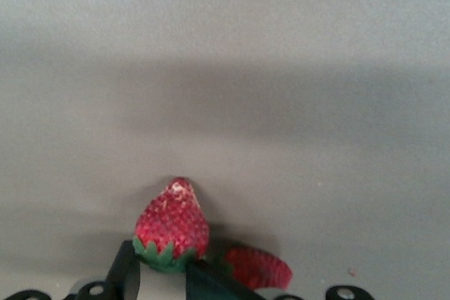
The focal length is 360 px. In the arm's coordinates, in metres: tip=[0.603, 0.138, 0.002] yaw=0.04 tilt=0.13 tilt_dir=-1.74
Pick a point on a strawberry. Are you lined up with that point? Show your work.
Strawberry: at (170, 238)
Spot straight below the gripper: (170, 254)
Gap right in the image ≈ 0.003 m
Gap up in the image ≈ 0.023 m
Image right, in the arm's axes = (cos(yaw), sin(yaw)) = (cos(0.04), sin(0.04)) = (0.999, 0.040)
Image up, in the arm's axes = (-sin(yaw), cos(yaw)) = (-0.040, 0.999)
Move = gap right × image right + gap up × image up = 0.003 × (0.999, 0.040) + 0.023 × (-0.040, 0.999) = (0.002, 0.023) m
New position = tip + move = (0.603, 0.138) + (0.002, 0.023) = (0.605, 0.161) m
Length of the move = √(0.002² + 0.023²) = 0.023 m
Lined up (within 0.02 m)? 0.023 ≥ 0.02, so no
